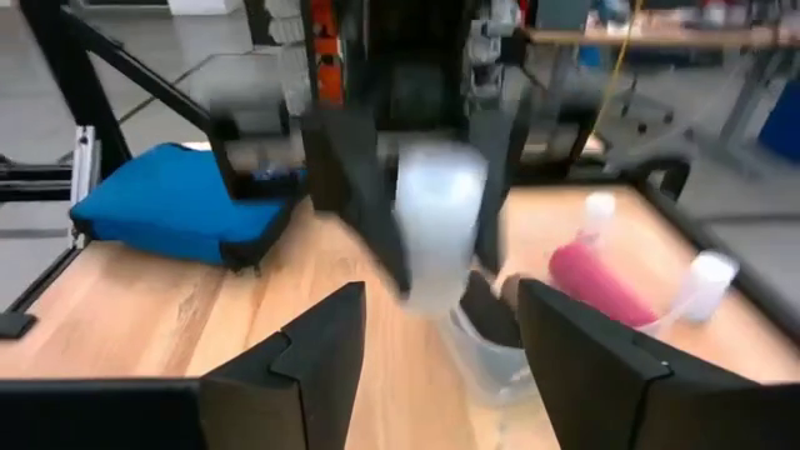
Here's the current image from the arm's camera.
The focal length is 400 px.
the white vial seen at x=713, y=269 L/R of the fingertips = right
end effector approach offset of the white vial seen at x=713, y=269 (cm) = 23
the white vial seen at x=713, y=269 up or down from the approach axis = down
